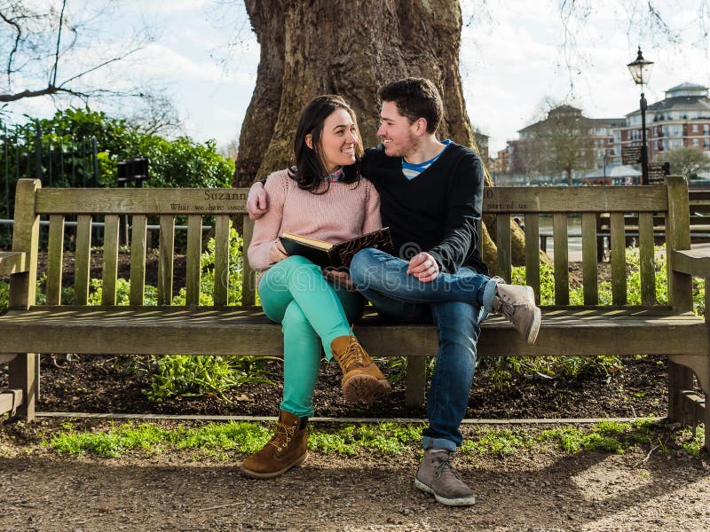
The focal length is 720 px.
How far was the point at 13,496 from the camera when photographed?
2650 mm

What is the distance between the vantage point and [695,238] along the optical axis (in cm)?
1470

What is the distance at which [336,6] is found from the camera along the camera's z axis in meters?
4.92

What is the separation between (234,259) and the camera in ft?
16.0

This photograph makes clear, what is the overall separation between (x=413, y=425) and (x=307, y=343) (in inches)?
35.8

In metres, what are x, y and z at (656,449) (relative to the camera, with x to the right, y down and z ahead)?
(1.31, 0.80, 3.12)

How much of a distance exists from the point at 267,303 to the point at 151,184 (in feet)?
27.8

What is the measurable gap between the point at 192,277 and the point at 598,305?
2.06 meters

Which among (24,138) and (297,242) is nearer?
(297,242)

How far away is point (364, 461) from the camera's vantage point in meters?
3.03

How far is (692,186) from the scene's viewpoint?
68.8 meters

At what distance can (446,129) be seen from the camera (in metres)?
5.32

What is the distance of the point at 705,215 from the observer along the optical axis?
13.1 meters

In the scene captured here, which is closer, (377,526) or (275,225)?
(377,526)

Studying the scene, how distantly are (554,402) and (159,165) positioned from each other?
8862mm

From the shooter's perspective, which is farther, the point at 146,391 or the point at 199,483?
the point at 146,391

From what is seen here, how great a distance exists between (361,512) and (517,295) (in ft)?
3.21

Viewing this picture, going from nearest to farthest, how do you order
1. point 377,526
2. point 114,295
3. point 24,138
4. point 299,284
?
point 377,526, point 299,284, point 114,295, point 24,138

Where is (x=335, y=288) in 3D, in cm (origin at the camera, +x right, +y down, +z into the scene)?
(-8, 9, 298)

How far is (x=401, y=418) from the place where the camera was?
3602mm

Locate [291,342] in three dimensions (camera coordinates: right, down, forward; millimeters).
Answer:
(-247, 299, 2793)

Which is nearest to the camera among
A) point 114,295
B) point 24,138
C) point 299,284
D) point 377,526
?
point 377,526

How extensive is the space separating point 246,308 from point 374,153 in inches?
40.5
